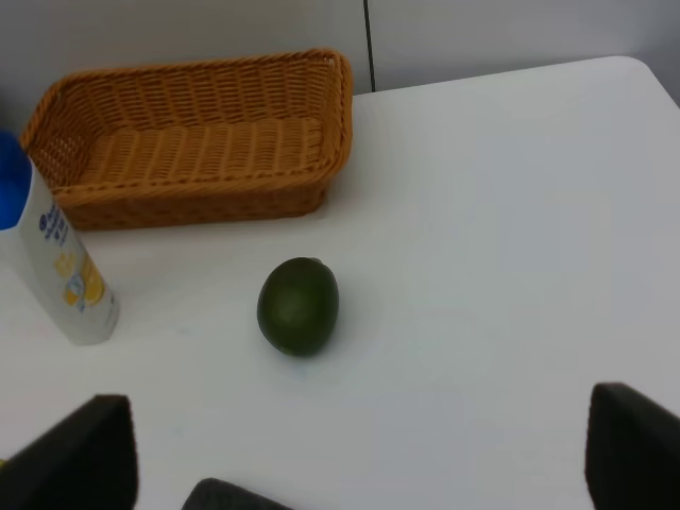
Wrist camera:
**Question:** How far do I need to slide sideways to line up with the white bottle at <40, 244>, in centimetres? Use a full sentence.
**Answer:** With respect to the gripper tips, the lateral displacement of the white bottle at <40, 244> is 17.9 cm to the left.

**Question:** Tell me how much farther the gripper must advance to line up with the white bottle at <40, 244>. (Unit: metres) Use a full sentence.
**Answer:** Ignoring sideways offset, the white bottle at <40, 244> is ahead of the fingertips along the approach axis by 0.278 m.

